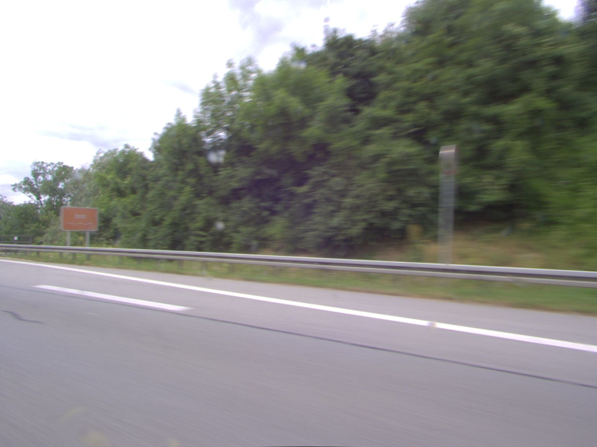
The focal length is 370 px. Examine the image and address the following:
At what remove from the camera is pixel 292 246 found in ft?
51.6

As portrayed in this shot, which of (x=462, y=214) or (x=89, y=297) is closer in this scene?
(x=89, y=297)

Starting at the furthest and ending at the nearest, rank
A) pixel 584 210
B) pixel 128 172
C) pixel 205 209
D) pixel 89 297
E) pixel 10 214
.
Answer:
pixel 10 214
pixel 128 172
pixel 205 209
pixel 584 210
pixel 89 297

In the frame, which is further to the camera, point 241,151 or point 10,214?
point 10,214

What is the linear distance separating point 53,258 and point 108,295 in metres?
12.6

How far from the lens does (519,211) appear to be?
492 inches

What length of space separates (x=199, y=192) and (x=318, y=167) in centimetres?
692

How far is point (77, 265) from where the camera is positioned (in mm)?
16927

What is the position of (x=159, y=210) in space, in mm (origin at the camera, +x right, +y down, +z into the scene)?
(-7516, -675, 19976)

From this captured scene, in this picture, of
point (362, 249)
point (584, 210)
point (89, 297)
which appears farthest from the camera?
point (362, 249)

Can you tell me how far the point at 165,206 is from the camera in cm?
1979

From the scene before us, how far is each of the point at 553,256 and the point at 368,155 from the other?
23.0ft

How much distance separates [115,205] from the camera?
24.1 meters

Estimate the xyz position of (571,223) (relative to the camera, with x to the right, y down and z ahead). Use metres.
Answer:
(8.49, 0.01, 11.26)

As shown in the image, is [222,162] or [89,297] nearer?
[89,297]

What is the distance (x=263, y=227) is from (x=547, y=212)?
11.0 m

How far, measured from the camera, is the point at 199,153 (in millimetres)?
19105

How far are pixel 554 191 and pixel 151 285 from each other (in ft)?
42.5

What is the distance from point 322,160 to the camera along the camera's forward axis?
1511cm

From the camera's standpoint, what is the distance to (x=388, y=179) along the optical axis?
1354 centimetres

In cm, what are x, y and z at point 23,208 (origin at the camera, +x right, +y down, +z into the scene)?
(-4619, -248, 6243)

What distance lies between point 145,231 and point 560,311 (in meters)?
18.6

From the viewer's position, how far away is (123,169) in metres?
27.3
